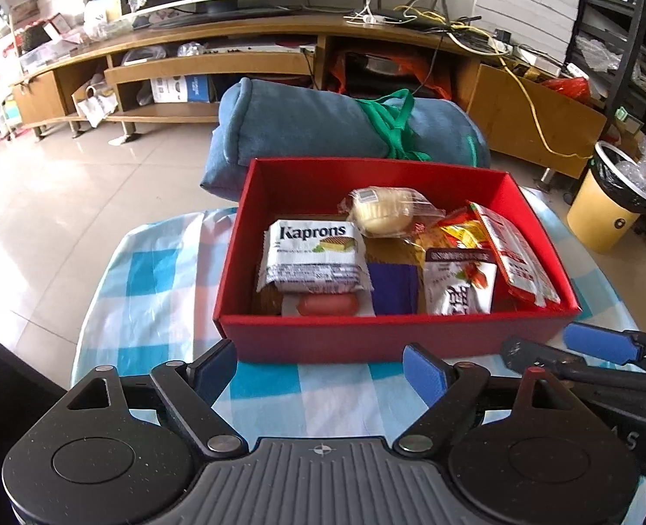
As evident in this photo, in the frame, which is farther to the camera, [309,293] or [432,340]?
[309,293]

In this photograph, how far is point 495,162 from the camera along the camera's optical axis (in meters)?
0.987

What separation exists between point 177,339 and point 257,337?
96mm

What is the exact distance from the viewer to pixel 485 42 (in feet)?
2.218

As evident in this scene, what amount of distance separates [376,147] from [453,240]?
0.161 m

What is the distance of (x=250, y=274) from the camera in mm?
272

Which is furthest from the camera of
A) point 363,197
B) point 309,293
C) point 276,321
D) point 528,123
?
point 528,123

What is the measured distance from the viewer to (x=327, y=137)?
340mm

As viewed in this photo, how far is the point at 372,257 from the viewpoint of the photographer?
320mm

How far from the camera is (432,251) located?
0.790 ft

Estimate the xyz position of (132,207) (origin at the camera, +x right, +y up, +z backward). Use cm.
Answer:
(-51.2, 15.0, -76.0)

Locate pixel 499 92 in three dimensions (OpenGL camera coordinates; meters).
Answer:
(0.449, 0.437, -0.658)

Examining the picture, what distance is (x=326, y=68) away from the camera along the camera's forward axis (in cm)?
74.6

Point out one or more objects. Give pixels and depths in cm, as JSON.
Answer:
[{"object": "rolled blue blanket", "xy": [323, 123], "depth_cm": 34.7}, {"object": "red box", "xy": [392, 338], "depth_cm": 21.6}, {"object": "white pouch", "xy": [458, 284], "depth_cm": 24.0}, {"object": "sausage", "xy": [328, 304], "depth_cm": 23.7}, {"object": "wooden TV stand", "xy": [236, 62], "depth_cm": 71.1}, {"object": "wrapped bun", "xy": [384, 212], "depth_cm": 28.6}]

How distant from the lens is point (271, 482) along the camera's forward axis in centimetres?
4.8

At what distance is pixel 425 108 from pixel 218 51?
620mm

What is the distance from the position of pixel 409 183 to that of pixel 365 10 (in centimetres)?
72.2

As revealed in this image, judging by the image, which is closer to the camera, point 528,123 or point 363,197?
point 363,197
